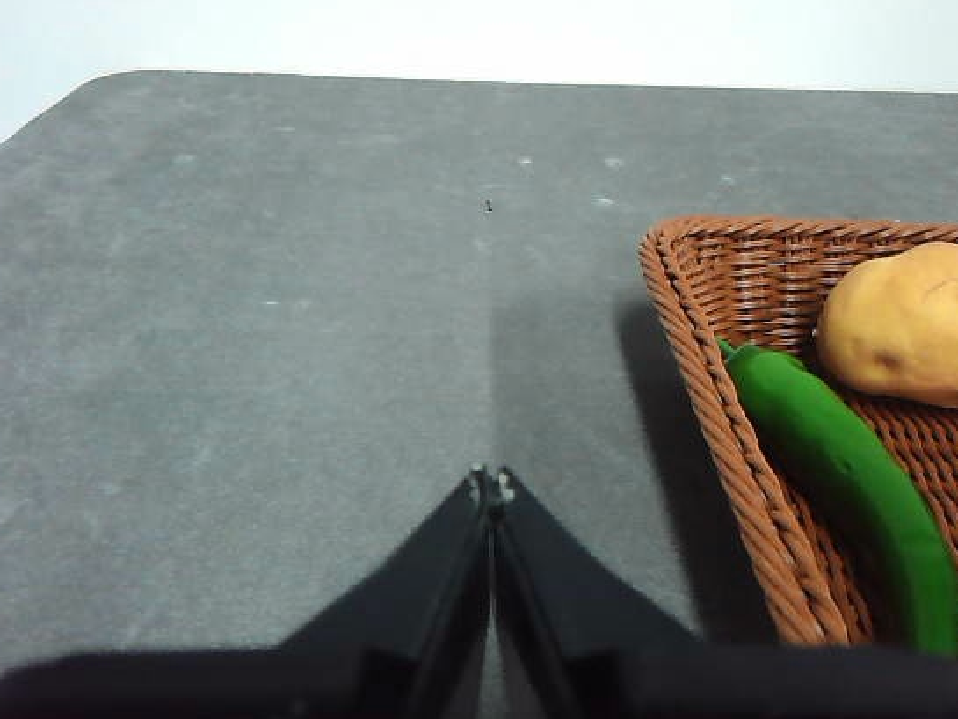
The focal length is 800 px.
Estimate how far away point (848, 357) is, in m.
0.317
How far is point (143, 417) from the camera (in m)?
0.324
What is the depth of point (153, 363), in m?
0.355
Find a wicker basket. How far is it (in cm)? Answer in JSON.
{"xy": [733, 278], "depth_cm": 36.1}
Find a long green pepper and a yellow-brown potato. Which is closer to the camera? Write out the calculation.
Long green pepper: at (827, 447), depth ≈ 26.6 cm
Yellow-brown potato: at (932, 324), depth ≈ 29.7 cm
Compare the depths: 26.6 < 29.7
Closer to the camera: long green pepper
